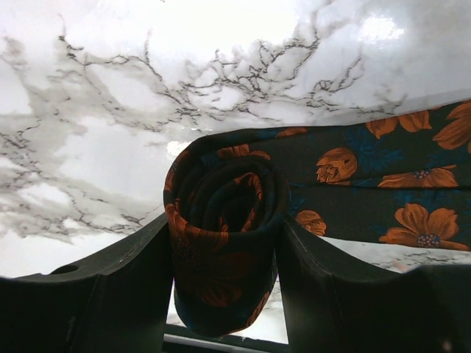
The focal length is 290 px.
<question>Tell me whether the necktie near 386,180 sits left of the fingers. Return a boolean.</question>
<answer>false</answer>
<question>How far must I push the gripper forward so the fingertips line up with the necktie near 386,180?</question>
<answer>2.3 centimetres from the fingertips.</answer>
